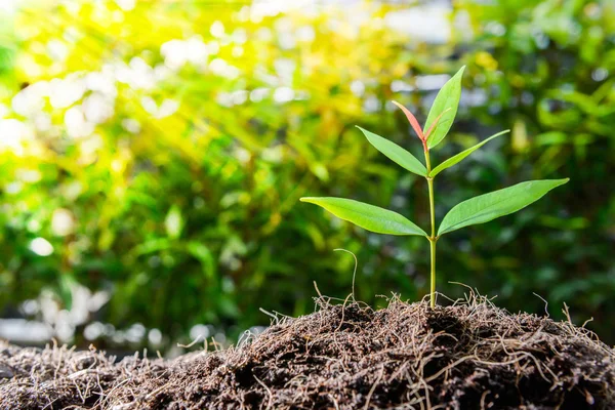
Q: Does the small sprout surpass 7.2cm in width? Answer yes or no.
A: Yes.
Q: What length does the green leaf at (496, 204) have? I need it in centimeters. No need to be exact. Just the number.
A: 7
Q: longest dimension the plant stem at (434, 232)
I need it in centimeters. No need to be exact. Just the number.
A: 8
